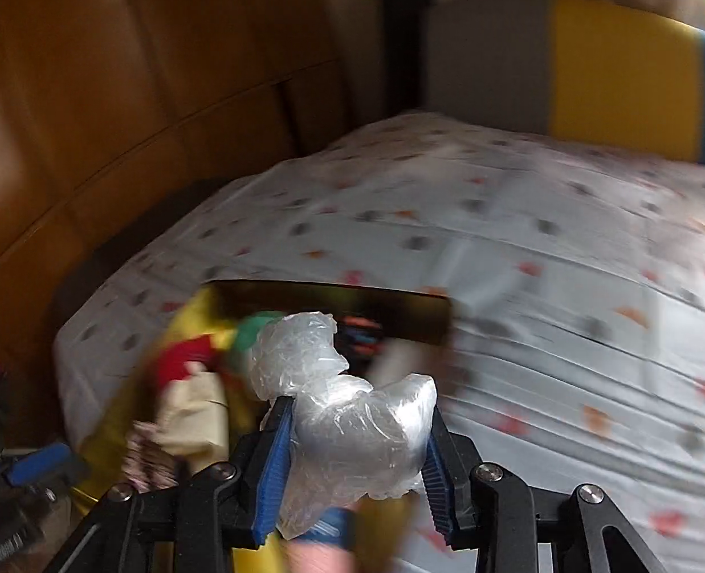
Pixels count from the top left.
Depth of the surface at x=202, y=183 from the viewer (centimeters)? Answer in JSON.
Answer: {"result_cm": 83.4}
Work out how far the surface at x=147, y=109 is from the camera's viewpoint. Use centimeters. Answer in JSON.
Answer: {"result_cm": 75.8}
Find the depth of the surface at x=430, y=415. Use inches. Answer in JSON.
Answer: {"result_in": 3.7}
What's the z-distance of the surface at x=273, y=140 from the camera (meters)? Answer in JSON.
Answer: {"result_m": 1.126}
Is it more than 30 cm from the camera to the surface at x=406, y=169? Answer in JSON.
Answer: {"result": true}
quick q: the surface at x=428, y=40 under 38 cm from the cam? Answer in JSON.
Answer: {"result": false}
